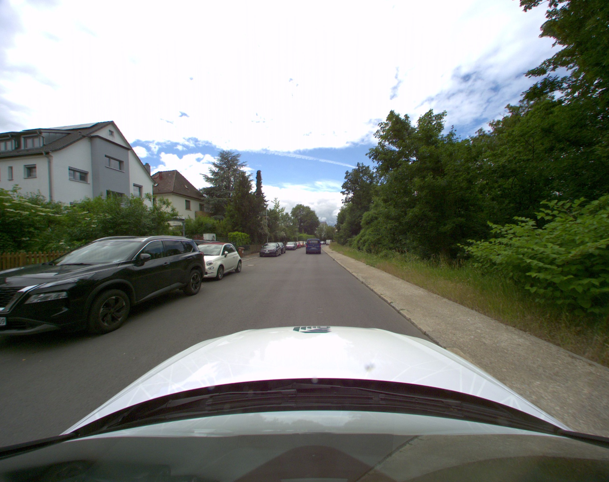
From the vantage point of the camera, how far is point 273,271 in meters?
12.1

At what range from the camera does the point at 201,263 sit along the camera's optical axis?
23.1 feet

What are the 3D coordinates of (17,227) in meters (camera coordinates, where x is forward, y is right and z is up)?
(6.71, -8.58, 0.35)

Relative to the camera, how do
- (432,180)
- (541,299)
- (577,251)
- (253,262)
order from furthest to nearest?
(253,262) → (432,180) → (541,299) → (577,251)

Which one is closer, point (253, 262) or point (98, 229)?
point (98, 229)

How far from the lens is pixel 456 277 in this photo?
626cm

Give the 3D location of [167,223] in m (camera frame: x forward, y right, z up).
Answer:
(10.68, -6.60, 0.74)

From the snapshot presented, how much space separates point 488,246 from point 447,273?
66.4 inches

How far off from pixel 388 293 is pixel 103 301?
6.22 metres

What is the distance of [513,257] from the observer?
388cm

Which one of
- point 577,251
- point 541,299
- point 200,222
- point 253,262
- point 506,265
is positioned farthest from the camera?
point 200,222

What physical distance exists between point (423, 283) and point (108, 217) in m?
10.6

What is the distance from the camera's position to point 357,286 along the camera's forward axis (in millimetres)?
7674

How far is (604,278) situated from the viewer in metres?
3.07

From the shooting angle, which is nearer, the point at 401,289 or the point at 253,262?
the point at 401,289

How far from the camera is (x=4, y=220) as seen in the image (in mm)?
6524

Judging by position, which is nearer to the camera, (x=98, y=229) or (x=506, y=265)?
(x=506, y=265)

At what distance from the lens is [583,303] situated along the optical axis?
3587 mm

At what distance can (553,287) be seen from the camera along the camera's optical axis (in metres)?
3.34

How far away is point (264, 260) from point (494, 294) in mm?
16223

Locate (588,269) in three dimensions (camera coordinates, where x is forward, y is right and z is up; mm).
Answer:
(3259, 3995, -415)

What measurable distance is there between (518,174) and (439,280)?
13.8 m

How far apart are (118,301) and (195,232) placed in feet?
82.7
